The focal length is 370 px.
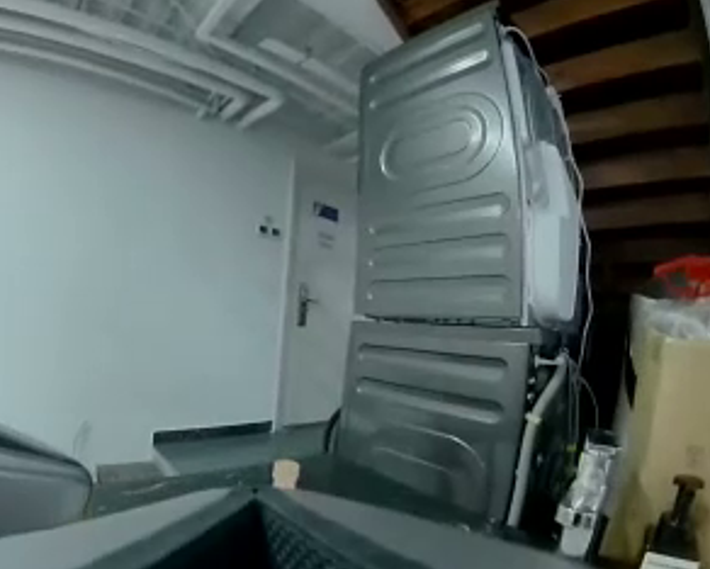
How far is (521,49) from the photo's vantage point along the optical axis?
37.25 inches

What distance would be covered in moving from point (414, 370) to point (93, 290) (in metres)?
1.75

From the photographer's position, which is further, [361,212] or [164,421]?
[164,421]

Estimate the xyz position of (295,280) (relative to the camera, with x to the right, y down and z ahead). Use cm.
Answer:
(-44.5, -2.9, 277.4)

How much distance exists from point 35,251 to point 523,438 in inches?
85.61

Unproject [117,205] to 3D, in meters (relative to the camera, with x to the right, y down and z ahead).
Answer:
(-1.328, -0.479, 1.797)

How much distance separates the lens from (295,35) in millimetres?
1965

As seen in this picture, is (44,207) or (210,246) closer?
(44,207)

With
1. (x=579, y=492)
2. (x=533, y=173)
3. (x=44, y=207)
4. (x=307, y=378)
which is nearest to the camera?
(x=579, y=492)

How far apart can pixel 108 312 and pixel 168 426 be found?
0.82 m

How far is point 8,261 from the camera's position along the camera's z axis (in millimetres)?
1339

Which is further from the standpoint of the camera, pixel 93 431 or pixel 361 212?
pixel 93 431

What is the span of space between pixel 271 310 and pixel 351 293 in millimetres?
859

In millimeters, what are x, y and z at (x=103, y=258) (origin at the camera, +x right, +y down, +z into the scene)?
(-1377, -160, 1726)

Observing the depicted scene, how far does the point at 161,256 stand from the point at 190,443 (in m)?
1.23

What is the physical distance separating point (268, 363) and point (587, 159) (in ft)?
7.68

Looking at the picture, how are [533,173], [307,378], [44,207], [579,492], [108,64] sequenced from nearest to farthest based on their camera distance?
1. [579,492]
2. [533,173]
3. [44,207]
4. [108,64]
5. [307,378]

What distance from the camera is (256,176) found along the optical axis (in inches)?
100.09

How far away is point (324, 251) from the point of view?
118.56 inches

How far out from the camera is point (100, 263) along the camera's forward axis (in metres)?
1.72

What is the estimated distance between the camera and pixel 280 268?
8.751ft

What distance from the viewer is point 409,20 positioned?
157.4 centimetres

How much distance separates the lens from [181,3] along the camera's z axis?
5.381 feet
